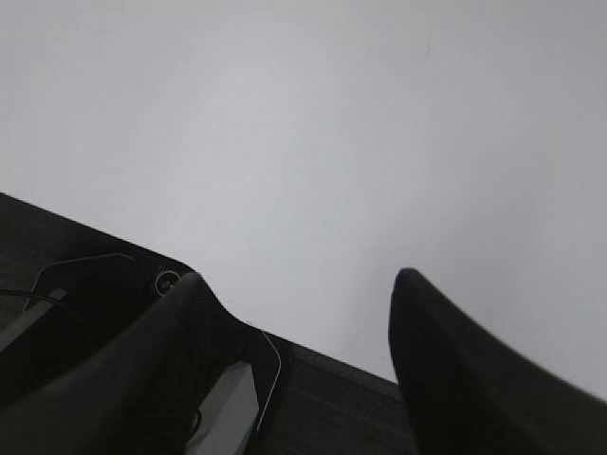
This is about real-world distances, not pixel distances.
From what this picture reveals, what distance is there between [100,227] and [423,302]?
0.299 meters

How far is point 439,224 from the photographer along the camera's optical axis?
0.336 metres

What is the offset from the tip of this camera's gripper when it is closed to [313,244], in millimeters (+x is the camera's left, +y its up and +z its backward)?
(-7, 1, -216)

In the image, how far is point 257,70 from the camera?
345 mm

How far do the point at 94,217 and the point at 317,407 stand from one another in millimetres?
807

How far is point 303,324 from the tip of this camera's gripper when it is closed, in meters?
0.220

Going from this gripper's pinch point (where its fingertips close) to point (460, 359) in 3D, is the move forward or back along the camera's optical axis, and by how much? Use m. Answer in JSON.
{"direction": "back", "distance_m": 0.042}

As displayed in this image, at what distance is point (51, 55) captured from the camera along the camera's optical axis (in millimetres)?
348

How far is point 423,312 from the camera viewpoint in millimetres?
95

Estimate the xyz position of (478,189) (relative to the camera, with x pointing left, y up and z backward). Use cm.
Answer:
(-12.5, 1.5, -33.7)

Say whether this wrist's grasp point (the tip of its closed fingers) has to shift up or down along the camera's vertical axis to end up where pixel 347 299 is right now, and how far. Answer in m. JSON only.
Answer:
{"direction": "down", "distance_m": 0.039}

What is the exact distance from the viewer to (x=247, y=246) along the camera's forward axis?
0.338m

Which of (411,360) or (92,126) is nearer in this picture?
(411,360)

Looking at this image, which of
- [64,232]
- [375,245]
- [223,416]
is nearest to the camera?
[375,245]

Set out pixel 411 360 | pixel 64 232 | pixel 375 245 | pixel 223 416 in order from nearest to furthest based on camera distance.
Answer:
pixel 411 360 < pixel 375 245 < pixel 223 416 < pixel 64 232

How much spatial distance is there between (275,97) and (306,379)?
0.806 metres

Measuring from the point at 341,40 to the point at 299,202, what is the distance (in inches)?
4.88

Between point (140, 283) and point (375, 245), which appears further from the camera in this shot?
point (140, 283)

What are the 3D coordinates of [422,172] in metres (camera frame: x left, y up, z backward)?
(-0.085, 0.027, -0.339)

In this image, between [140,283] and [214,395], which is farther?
[140,283]

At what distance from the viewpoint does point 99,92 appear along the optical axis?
13.62 inches

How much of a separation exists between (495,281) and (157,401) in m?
0.298

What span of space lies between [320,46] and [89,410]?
0.319m

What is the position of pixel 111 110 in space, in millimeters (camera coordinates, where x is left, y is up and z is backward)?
(143, 73, -345)

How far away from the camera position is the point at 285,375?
38.16 inches

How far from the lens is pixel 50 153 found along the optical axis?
1.131 ft

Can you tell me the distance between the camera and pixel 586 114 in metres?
0.339
